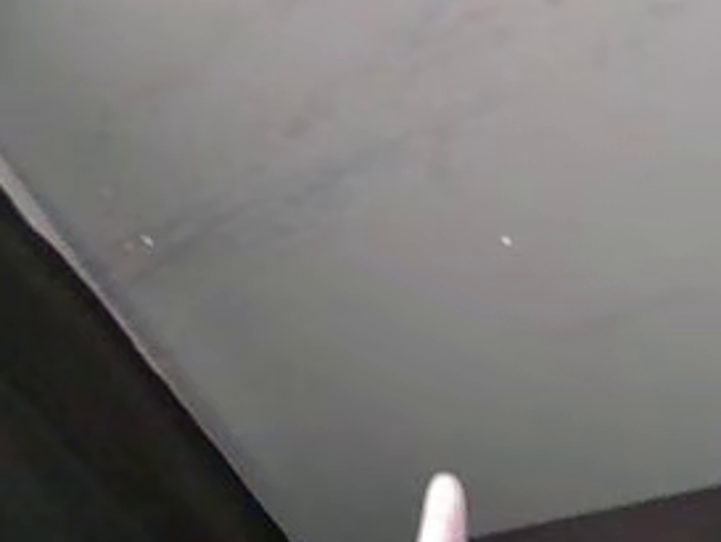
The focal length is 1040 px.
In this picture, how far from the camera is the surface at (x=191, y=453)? 105.2 cm
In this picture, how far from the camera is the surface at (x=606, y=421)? 86.6 cm
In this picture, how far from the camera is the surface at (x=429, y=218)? 81.5 cm
